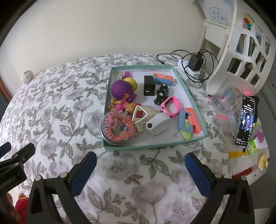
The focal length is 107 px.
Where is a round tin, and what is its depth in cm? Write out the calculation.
Location: (118, 128)
Edges: (101, 123), (134, 133)
Apparent span = √((134 - 101)² + (133 - 123)²) = 34 px
Real span ≈ 6.6 cm
Distance from the camera = focal length × real span / apparent span = 107 × 6.6 / 34 = 20.8 cm
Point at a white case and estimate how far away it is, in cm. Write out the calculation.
Location: (157, 125)
Edges: (149, 131), (168, 116)
Apparent span = √((168 - 149)² + (131 - 116)²) = 24 px
Real span ≈ 4.9 cm
Distance from the camera = focal length × real span / apparent span = 107 × 4.9 / 24 = 21.8 cm
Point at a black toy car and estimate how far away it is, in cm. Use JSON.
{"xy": [161, 93], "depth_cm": 25.6}
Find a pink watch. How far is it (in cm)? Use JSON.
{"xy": [170, 105], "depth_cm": 28.0}
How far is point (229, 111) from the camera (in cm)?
28.8
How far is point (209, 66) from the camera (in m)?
0.510
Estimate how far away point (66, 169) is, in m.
0.181
